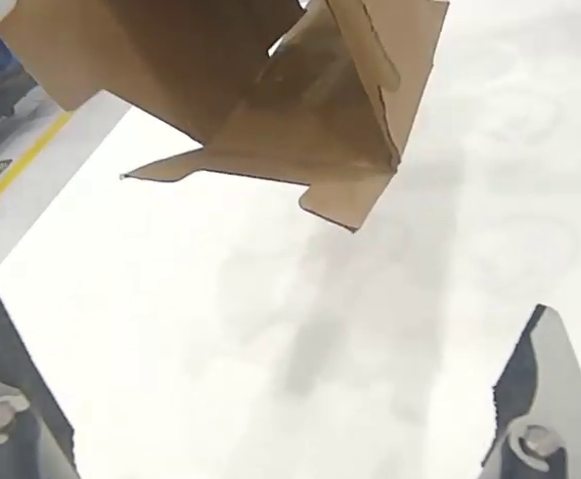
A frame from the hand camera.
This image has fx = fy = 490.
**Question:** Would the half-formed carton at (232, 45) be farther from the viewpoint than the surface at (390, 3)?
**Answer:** yes

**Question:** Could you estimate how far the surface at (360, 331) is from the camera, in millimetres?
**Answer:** ~277 mm

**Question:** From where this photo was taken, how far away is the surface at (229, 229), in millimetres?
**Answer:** ~372 mm

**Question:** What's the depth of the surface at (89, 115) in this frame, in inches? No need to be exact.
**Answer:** ~88 in

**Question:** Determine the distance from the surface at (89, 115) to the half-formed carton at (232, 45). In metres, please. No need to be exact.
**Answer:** ~2.26 m

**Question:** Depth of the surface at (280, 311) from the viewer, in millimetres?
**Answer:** ~302 mm

